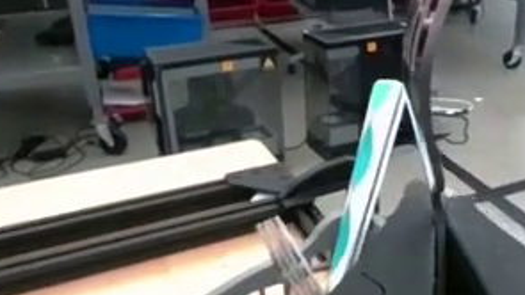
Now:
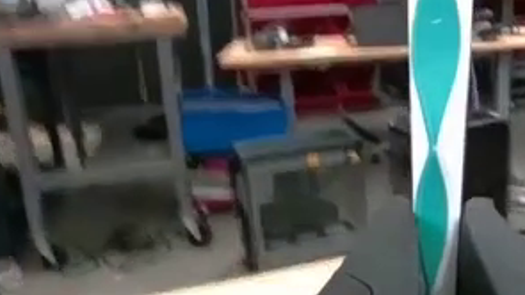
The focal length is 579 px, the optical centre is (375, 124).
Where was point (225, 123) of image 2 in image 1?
[135, 28]
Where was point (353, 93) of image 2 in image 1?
[269, 3]
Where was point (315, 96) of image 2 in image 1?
[231, 6]
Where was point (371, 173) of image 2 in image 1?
[286, 83]
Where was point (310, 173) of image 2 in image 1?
[225, 78]
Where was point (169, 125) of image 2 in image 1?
[76, 29]
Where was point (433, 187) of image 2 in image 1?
moved
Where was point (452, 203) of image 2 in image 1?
moved
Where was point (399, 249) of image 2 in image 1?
on the gripper
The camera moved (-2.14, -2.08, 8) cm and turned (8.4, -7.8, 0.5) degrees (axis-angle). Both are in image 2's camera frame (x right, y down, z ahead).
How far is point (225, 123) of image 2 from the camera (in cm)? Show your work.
Match in image 1: (135, 28)
Lens distortion: small
With the camera's turn undone = (135, 28) rotated by (-8.4, 7.8, -0.5) degrees = (225, 118)
Parallax in y = 118 - 123 = -5 px, too small to triangulate
Estimated depth ~ 266.6 cm
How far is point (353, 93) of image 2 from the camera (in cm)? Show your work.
Match in image 1: (269, 3)
Lens distortion: small
With the camera's turn undone = (269, 3) rotated by (-8.4, 7.8, -0.5) degrees = (350, 91)
Parallax in x = 350 - 353 = -3 px, too small to triangulate
Estimated depth ~ 352.7 cm
